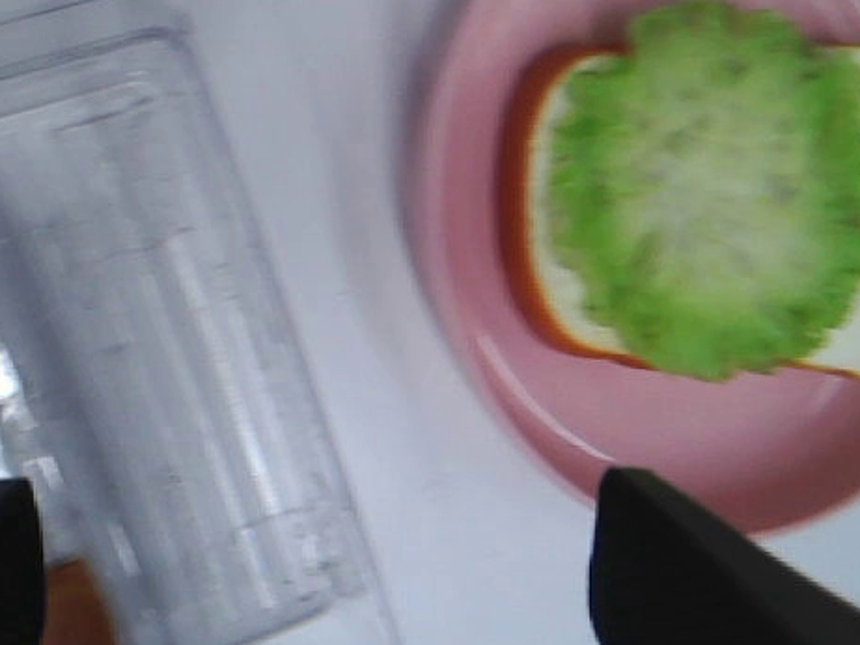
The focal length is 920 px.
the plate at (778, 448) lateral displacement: 0.162 meters to the right
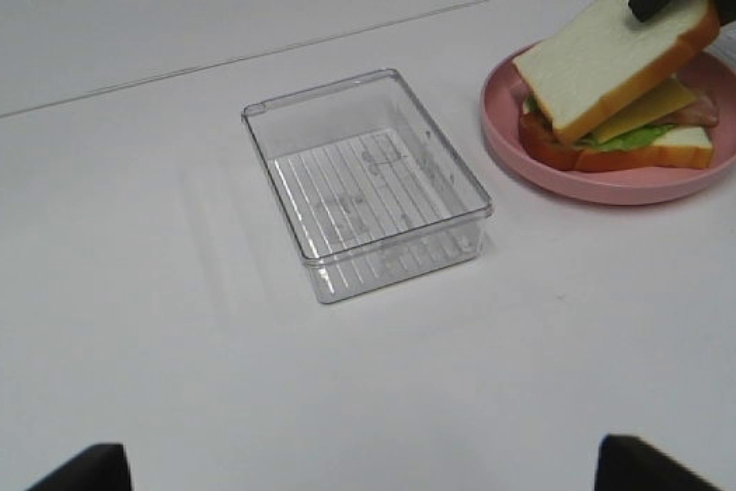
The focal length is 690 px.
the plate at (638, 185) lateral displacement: 0.203 meters to the right
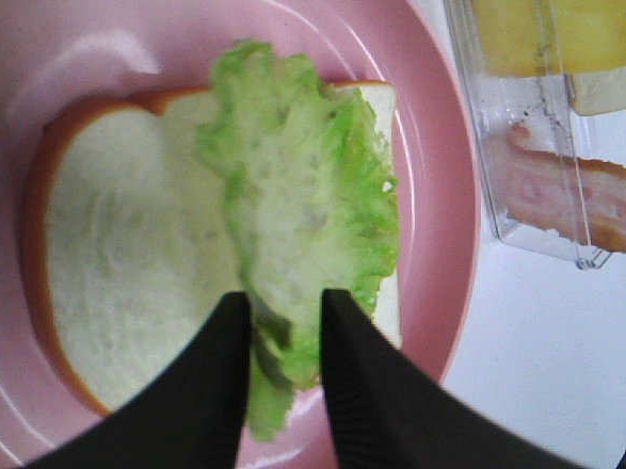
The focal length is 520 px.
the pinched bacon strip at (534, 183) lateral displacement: 0.127 meters to the right
